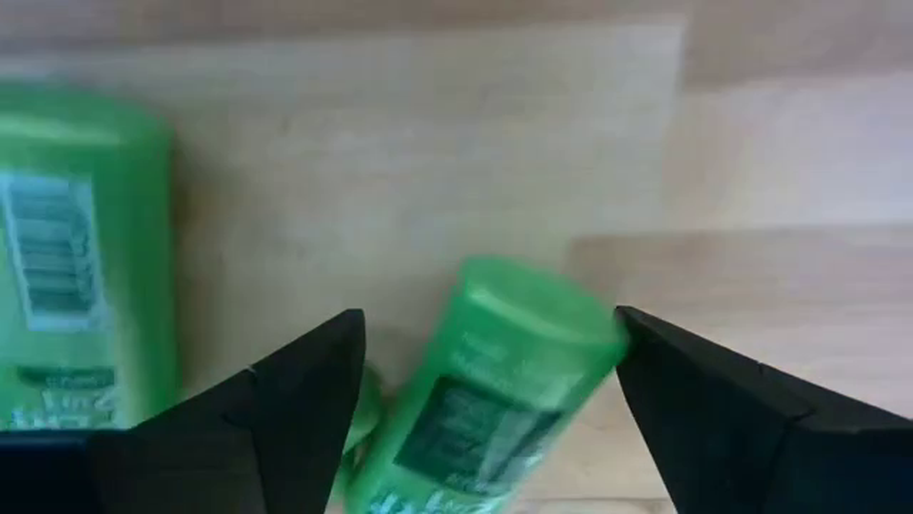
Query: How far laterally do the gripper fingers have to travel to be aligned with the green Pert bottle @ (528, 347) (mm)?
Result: 4 mm to the right
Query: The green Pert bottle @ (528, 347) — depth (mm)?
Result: 90 mm
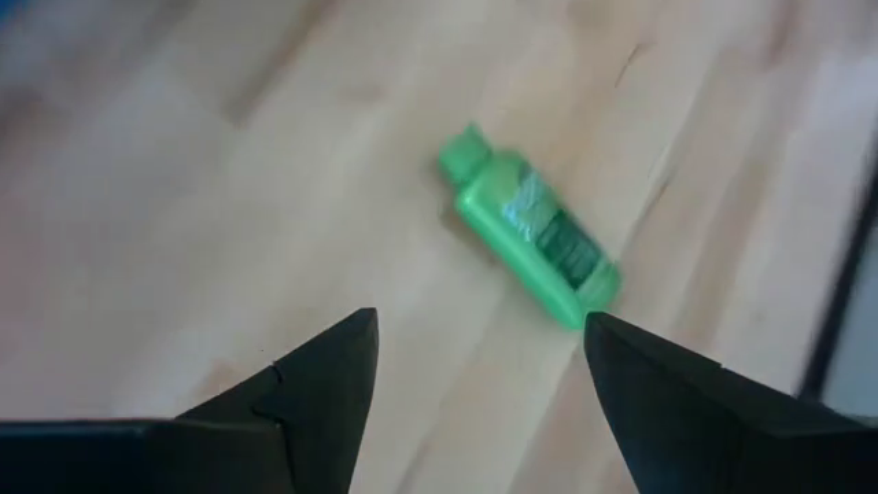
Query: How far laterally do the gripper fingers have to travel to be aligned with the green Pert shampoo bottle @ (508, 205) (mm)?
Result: 17 mm to the right
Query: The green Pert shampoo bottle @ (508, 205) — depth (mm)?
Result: 184 mm
